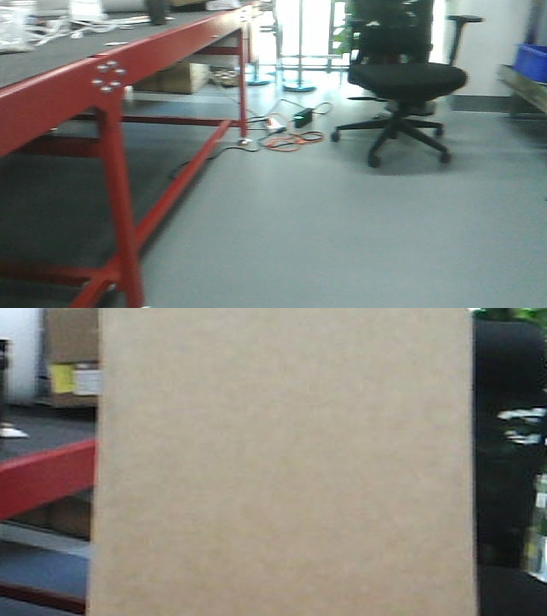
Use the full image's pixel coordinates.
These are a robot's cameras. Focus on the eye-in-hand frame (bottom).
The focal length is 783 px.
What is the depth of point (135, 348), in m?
0.09
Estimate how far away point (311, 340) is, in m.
0.10
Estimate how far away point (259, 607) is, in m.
0.09
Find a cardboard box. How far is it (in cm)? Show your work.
Position in the image: (279, 494)
Opposite edges: (94, 557), (473, 557)
Size in the image = 473 - 94 = 379 px
True size ≈ 4.5 cm
Depth = focal length · true size / size in the image = 783 · 4.5 / 379 = 9.3 cm
